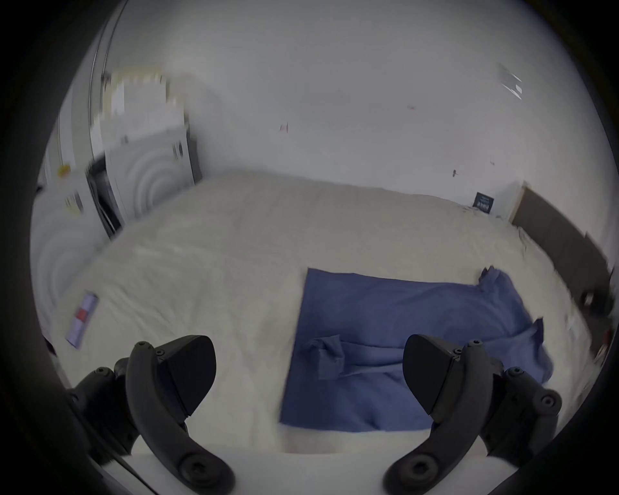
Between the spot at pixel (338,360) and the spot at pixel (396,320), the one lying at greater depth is the spot at pixel (396,320).
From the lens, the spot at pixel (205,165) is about 101.6 centimeters away.
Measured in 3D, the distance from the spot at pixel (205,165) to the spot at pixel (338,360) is 129.5 centimeters.
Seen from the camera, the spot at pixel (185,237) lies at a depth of 44.5 centimeters.
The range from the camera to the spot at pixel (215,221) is 51.1 centimeters.
